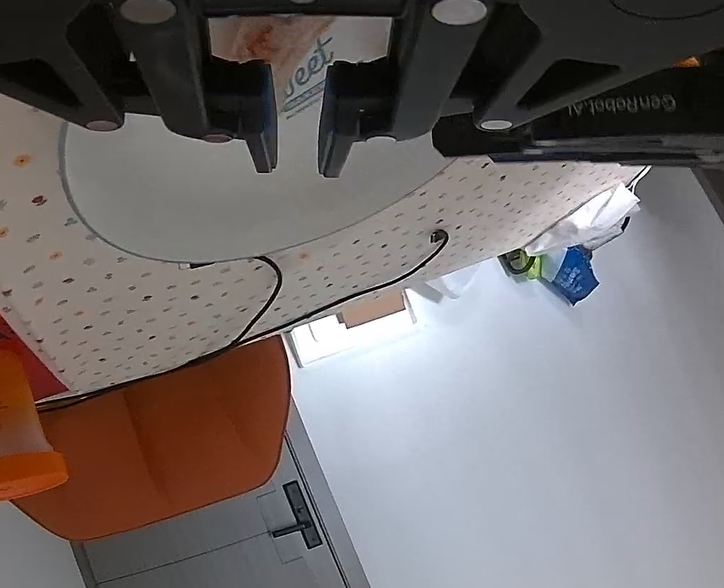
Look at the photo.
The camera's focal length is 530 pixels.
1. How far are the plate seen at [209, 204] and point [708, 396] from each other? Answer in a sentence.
The straight-line distance between the plate seen at [209, 204] and point [708, 396] is 2.629m.
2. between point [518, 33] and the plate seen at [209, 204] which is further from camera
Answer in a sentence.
For point [518, 33] versus the plate seen at [209, 204], the deeper object is the plate seen at [209, 204].
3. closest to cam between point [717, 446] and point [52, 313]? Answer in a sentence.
The nearer to the camera, of point [717, 446] and point [52, 313], is point [52, 313].
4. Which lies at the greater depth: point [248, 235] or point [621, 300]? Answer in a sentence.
Of point [248, 235] and point [621, 300], the one farther from the camera is point [621, 300].
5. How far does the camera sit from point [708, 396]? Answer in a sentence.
The camera sees point [708, 396] at a depth of 2.129m.
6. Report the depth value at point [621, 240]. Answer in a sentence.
The distance from the camera to point [621, 240] is 2.347m.
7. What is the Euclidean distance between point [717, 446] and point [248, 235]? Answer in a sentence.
As the crow flies, point [717, 446] to point [248, 235] is 2.620m.
